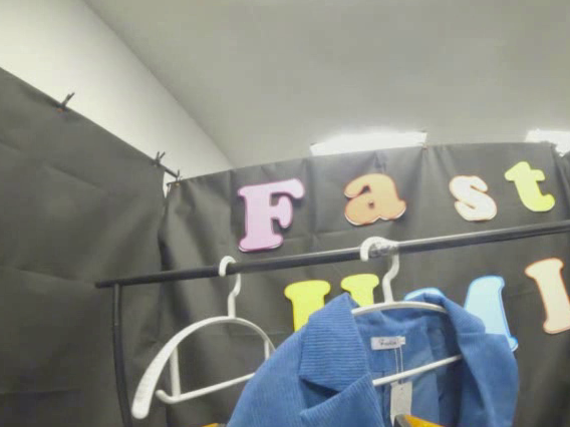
How distant is the point at <187, 93> from the black rail @ <374, 252>? Answer in a sentence.
=> Measured in 3D, the distance from the black rail @ <374, 252> to the point at <187, 93> is 2.83 m.
From where this photo was taken, how far away is the black rail @ <374, 252>? Answer in a sentence.
=> The camera is separated from the black rail @ <374, 252> by 0.40 m.
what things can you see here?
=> a blue corduroy jacket, white hangers, a black rail, colorful letters and dark fabric walls.
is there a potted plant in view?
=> no, there isn't one
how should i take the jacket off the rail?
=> hold its hanger near the hook and lift it up and off the rail so the jacket doesn't slip.
